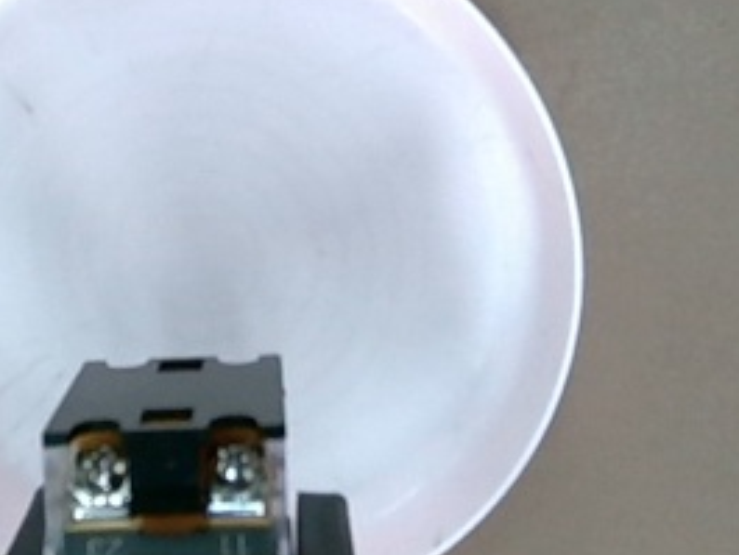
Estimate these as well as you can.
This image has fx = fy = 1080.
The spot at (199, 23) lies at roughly 25.2 cm from the camera.
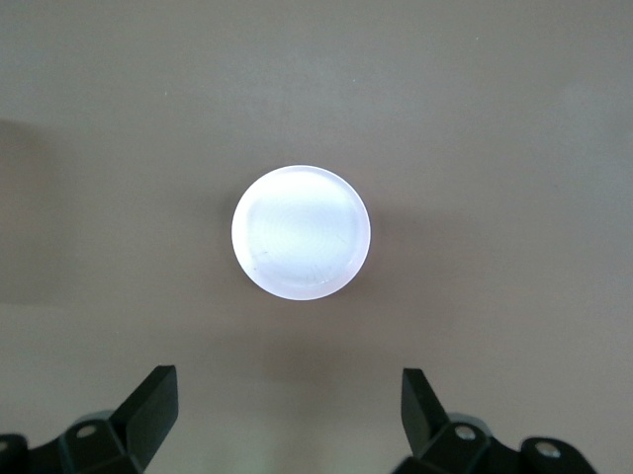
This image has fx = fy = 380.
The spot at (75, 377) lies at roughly 58.1 cm from the camera.
